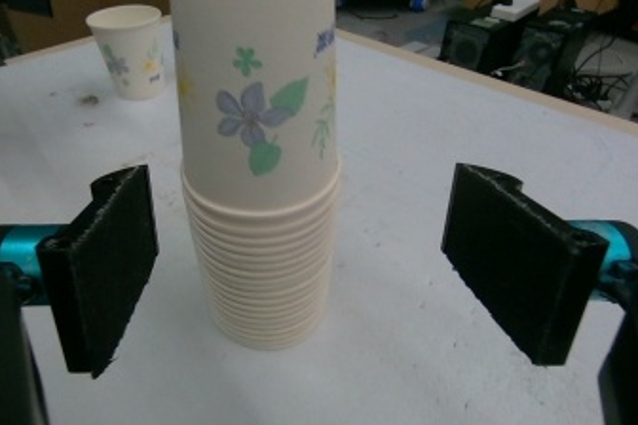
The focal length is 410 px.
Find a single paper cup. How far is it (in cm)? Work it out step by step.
Position in the image: (126, 48)
Opposite edges: (101, 54), (162, 50)
Size in the image = √((162 - 101)² + (54 - 50)²) = 61 px
Actual size ≈ 6.1 cm
Depth = focal length × actual size / size in the image = 410 × 6.1 / 61 = 41.0 cm
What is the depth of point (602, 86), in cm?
165.7
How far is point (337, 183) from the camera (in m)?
0.17
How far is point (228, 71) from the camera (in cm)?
12.8
